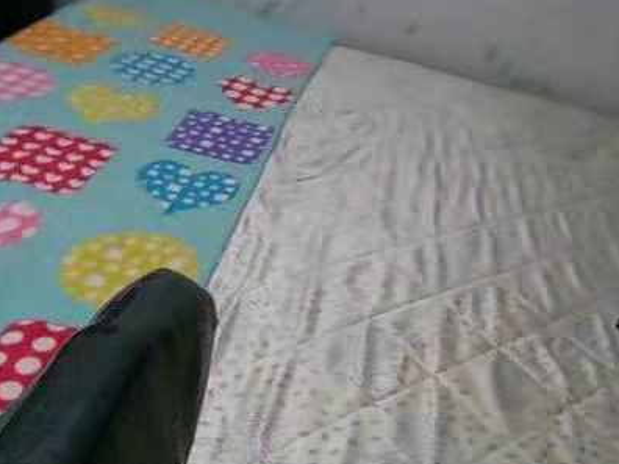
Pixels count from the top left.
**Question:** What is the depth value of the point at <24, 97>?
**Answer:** 98.0 centimeters

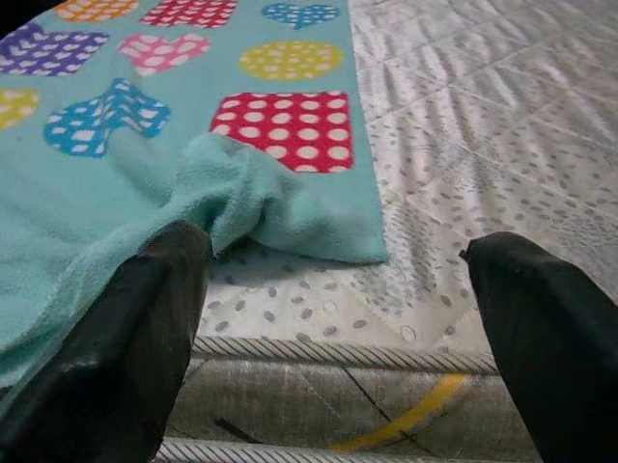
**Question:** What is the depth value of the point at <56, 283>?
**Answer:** 23.7 centimeters

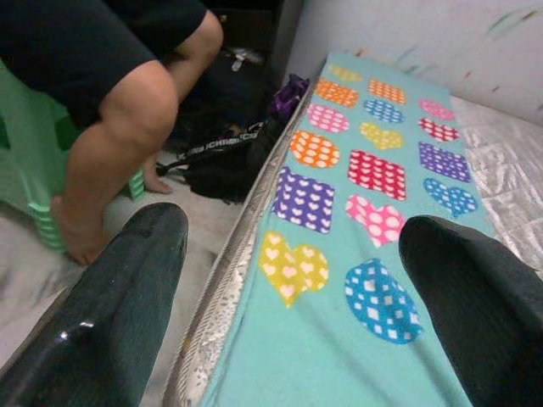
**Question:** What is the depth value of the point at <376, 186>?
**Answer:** 75.7 centimeters

